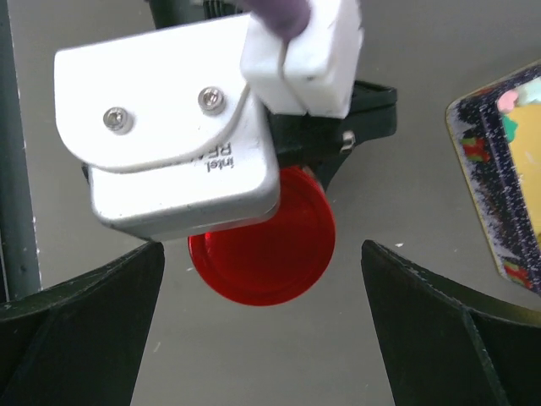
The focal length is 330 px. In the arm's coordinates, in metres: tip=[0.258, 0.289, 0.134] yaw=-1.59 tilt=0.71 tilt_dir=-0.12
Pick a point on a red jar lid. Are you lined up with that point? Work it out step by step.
Red jar lid: pixel (270, 263)
Spot straight below the gripper: (262, 250)
Offset right in the picture ~ 0.003 m
Offset up in the picture ~ -0.004 m
Picture right, in the arm's axes = (cos(yaw), sin(yaw)) = (cos(-1.59), sin(-1.59)) = (-0.019, -1.000)
Picture up, in the arm's axes = (-sin(yaw), cos(yaw)) = (1.000, -0.019)
Move = offset right * picture right + offset up * picture up = 0.003 * (-0.019, -1.000) + (-0.004) * (1.000, -0.019) = (-0.004, -0.003) m
Goal = tip + move = (0.258, 0.289) + (-0.004, -0.003) = (0.254, 0.286) m
Length of the move = sqrt((-0.004)**2 + (-0.003)**2) = 0.005 m
Lined up (within 0.02 m)? 0.005 < 0.02, so yes
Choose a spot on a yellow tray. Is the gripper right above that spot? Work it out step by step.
Yellow tray: pixel (494, 169)
Spot straight below the gripper: (262, 250)
Offset right in the picture ~ 0.171 m
Offset up in the picture ~ 0.032 m
Picture right, in the arm's axes = (cos(yaw), sin(yaw)) = (cos(-1.59), sin(-1.59)) = (-0.019, -1.000)
Picture up, in the arm's axes = (-sin(yaw), cos(yaw)) = (1.000, -0.019)
Move = offset right * picture right + offset up * picture up = 0.171 * (-0.019, -1.000) + 0.032 * (1.000, -0.019) = (0.029, -0.172) m
Goal = tip + move = (0.258, 0.289) + (0.029, -0.172) = (0.287, 0.117) m
Length of the move = sqrt(0.029**2 + (-0.172)**2) = 0.174 m
Lined up (within 0.02 m)? 0.174 >= 0.02, so no
